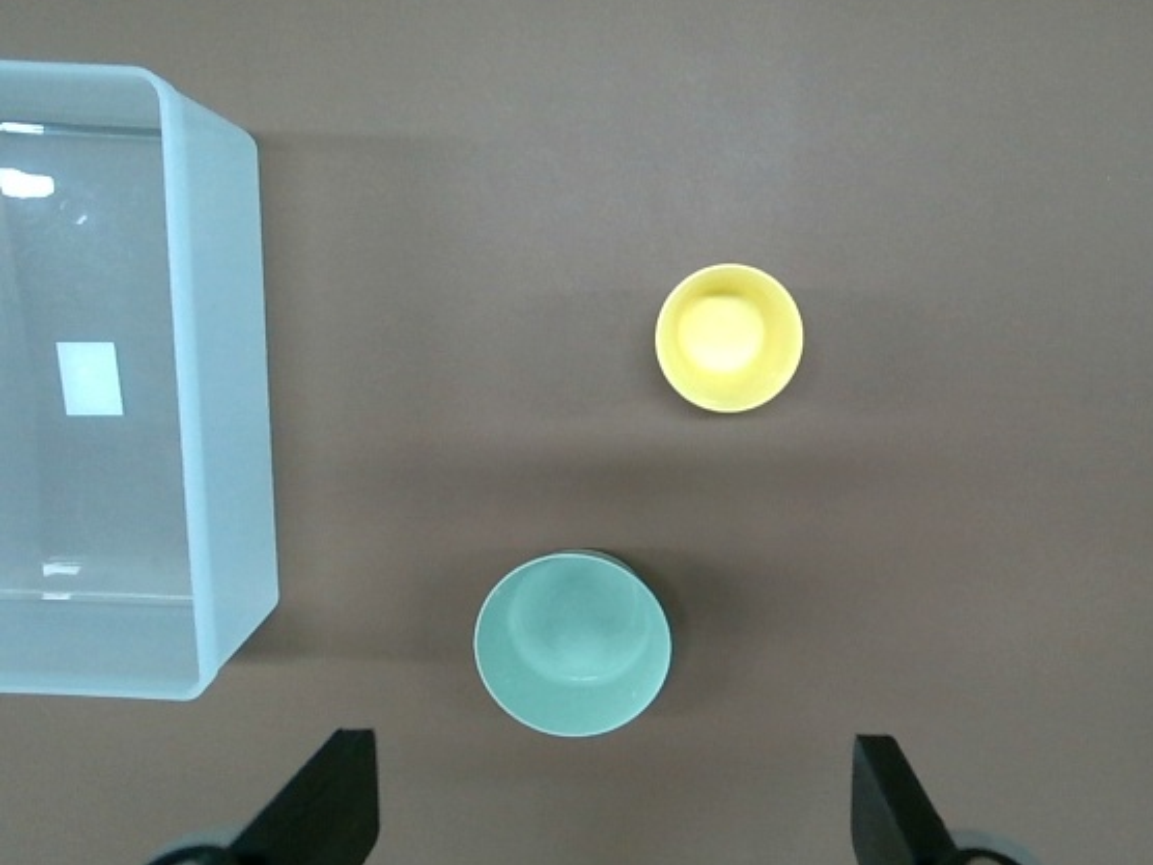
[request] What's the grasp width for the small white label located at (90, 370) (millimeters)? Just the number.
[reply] 34
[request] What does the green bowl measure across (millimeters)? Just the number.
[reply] 123
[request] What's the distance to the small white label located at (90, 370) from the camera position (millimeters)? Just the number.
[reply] 498
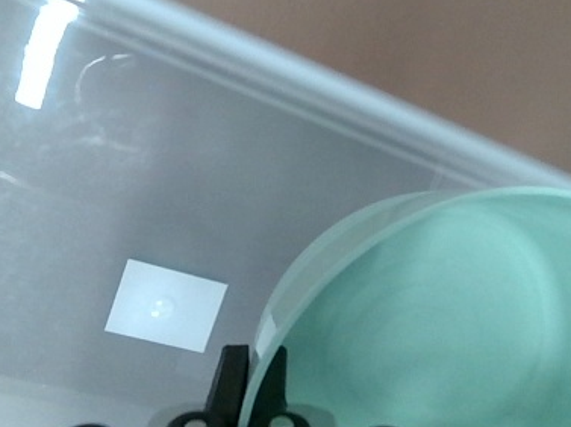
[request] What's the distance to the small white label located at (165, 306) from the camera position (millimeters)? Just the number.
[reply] 260
